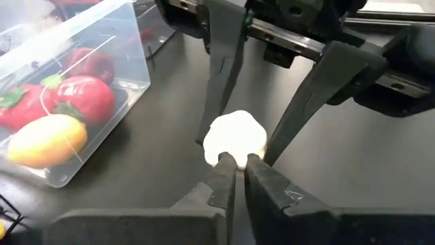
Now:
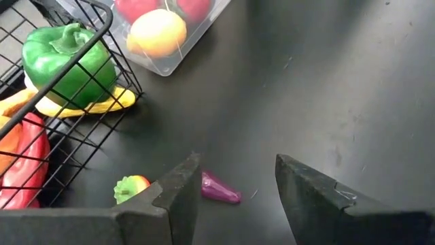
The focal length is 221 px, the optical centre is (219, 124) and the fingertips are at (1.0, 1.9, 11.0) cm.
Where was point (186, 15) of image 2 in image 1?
[84, 116]
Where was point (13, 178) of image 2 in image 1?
out of view
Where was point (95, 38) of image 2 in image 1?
out of view
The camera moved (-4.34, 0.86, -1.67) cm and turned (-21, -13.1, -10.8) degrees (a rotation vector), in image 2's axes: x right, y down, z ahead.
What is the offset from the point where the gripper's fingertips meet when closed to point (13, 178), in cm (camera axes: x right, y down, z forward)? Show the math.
Same point in image 1: out of view, so can't triangulate
Depth by eye: about 22.9 cm
Right of the camera: about -21.7 cm
Down from the camera: about 5.7 cm
Offset = (right, down, depth) - fingertips = (-21.7, 5.7, 22.9) - (1.0, 1.9, 11.0) = (-22.7, 3.8, 11.9) cm
Would closing now pinch that exact spot? no
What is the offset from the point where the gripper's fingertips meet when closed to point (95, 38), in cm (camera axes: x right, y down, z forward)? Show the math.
Same point in image 1: out of view, so can't triangulate
Depth by eye: about 17.4 cm
Right of the camera: about -9.9 cm
Down from the camera: about -6.9 cm
Offset = (right, down, depth) - fingertips = (-9.9, -6.9, 17.4) - (1.0, 1.9, 11.0) = (-10.9, -8.8, 6.4) cm
Would closing now pinch that exact spot? no
